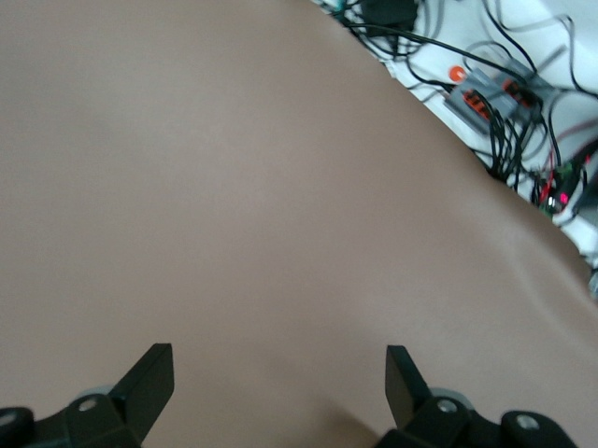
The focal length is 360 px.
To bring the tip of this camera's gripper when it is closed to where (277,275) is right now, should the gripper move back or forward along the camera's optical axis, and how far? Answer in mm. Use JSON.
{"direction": "forward", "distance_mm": 414}

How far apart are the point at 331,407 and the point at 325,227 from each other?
0.291 meters

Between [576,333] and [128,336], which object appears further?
[576,333]

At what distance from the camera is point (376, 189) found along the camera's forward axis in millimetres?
591

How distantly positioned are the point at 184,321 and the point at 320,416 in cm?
26.7

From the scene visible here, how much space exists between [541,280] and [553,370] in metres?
0.154

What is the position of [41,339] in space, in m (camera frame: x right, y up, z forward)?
(-0.400, -0.171, 0.551)

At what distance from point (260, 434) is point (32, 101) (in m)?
0.631

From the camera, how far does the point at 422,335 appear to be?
59.4 cm

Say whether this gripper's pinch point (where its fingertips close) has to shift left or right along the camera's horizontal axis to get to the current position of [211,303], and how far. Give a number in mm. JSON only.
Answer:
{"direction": "left", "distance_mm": 132}

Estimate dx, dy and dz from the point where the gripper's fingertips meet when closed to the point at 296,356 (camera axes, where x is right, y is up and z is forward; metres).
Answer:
(0.002, -0.143, 0.415)

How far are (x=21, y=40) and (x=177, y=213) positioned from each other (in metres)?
0.355

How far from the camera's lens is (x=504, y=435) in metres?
0.096

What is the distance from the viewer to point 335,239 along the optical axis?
585 mm

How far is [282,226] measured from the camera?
0.579 metres

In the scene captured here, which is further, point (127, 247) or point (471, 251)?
point (471, 251)

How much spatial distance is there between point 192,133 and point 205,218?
0.136 meters

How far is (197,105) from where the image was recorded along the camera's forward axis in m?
0.572

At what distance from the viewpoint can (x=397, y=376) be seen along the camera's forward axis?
129mm

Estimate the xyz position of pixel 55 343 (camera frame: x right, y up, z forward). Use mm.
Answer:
(-380, -179, 553)

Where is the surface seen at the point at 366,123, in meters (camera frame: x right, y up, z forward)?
(0.106, 0.171, 0.591)

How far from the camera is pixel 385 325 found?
589mm

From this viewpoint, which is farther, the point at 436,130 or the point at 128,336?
the point at 436,130

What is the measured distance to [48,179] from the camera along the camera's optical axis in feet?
1.819

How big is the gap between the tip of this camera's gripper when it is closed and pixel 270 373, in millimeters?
447
